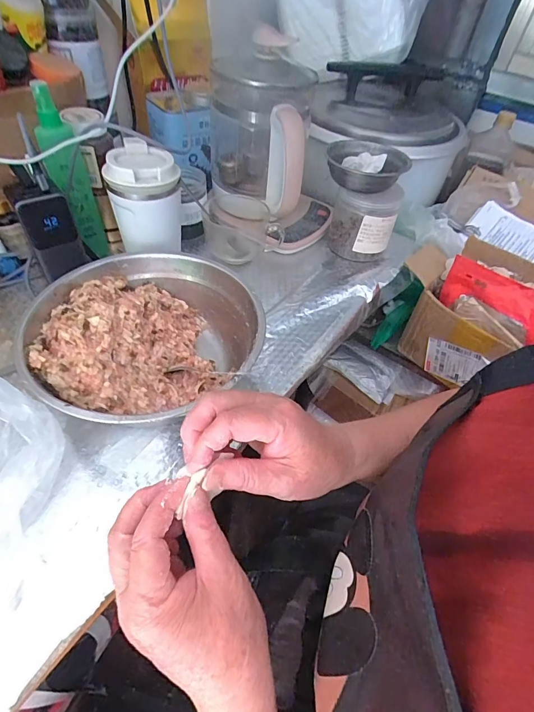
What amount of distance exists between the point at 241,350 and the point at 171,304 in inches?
4.22

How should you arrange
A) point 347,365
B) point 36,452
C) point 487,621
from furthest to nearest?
point 347,365 → point 36,452 → point 487,621

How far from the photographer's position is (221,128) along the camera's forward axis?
0.575 m

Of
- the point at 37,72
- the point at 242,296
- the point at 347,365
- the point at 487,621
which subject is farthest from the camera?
the point at 347,365

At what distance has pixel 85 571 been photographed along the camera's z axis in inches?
11.65

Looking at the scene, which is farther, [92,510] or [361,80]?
[361,80]

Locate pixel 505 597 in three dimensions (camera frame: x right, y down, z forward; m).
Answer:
(0.102, 0.104, 0.159)

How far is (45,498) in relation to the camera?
1.060 ft

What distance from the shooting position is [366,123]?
2.430 feet

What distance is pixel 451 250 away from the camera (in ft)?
2.087

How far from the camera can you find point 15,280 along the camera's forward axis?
512mm

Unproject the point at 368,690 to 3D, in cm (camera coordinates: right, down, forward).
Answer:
(5.1, 16.9, 18.7)

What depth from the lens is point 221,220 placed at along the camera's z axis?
63.4cm

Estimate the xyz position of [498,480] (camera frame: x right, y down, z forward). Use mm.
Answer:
(125, 67, 199)

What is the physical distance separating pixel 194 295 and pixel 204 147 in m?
0.363

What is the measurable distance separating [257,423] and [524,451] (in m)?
0.151

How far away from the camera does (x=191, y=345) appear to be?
44.2 cm

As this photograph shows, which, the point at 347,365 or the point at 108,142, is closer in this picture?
the point at 108,142

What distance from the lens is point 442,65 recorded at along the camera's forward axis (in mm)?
1008

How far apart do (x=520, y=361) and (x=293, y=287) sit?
0.350 metres

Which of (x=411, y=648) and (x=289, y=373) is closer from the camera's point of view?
(x=411, y=648)

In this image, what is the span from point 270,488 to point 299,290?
1.174ft

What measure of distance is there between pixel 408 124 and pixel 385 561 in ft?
2.667
